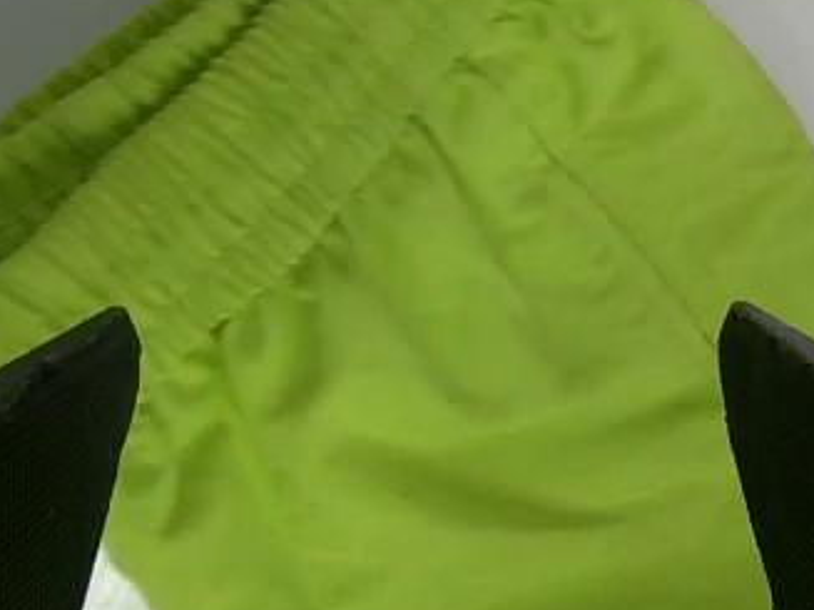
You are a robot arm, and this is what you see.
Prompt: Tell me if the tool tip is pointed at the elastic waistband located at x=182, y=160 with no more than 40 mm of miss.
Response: no

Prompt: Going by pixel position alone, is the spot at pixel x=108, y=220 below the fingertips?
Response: no

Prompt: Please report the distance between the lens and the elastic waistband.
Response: approx. 226 mm

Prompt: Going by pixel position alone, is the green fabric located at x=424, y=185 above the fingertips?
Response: yes

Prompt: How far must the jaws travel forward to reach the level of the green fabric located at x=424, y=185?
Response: approx. 93 mm

